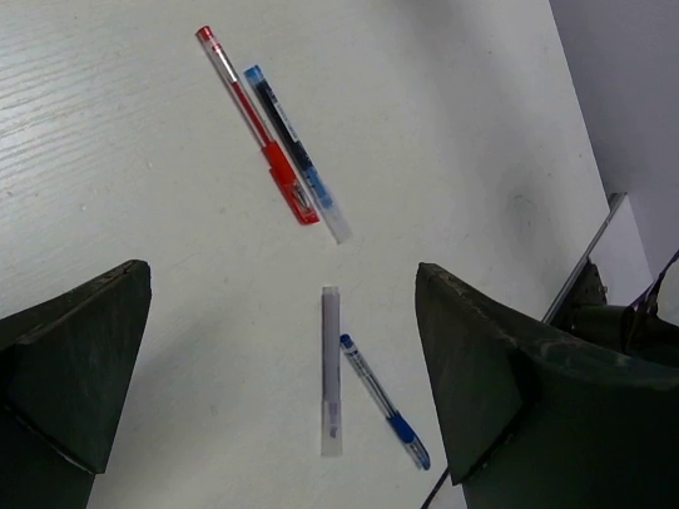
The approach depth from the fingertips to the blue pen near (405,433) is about 3.5 centimeters.
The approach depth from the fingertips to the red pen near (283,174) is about 15.5 centimeters.
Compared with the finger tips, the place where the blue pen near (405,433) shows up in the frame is lower.
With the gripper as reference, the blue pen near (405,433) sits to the right.
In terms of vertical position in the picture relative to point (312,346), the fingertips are further up.
